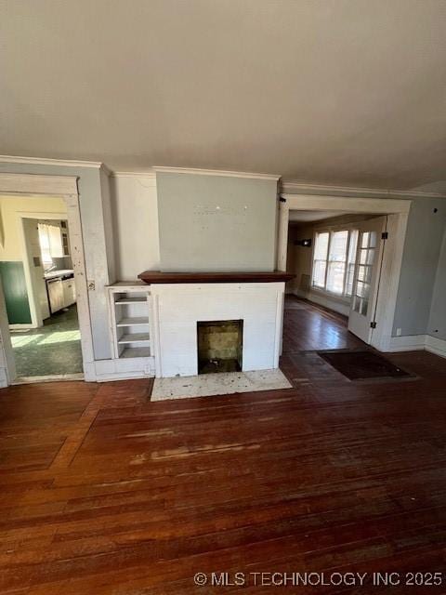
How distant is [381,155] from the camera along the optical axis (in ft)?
7.02

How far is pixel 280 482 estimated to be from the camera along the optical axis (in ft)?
5.05

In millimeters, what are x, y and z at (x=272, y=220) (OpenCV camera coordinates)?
(616, -950, 2836)

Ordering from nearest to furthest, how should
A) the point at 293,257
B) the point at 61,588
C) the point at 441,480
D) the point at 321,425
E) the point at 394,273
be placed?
1. the point at 61,588
2. the point at 441,480
3. the point at 321,425
4. the point at 394,273
5. the point at 293,257

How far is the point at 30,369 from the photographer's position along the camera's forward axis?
293cm

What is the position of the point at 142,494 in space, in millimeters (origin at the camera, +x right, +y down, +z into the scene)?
(-509, 1245, 1450)

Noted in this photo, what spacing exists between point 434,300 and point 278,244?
274cm

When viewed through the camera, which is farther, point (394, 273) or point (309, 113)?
point (394, 273)

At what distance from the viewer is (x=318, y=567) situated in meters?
1.11

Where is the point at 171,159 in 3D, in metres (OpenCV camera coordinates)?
(-0.52, -1.38, 2.29)

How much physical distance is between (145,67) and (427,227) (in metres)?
4.13

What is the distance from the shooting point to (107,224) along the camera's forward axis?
8.40 feet

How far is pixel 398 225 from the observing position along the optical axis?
3344mm

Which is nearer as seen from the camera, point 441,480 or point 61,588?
point 61,588

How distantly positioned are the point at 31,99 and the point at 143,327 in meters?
2.31

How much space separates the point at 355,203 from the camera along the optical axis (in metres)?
3.20

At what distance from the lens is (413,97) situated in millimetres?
1336

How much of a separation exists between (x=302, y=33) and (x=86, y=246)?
243 centimetres

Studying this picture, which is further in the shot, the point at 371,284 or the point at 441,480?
the point at 371,284

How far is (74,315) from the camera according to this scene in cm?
513

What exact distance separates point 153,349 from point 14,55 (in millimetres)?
2429

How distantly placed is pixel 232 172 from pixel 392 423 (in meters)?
3.00

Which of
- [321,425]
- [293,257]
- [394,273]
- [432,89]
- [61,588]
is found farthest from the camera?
[293,257]
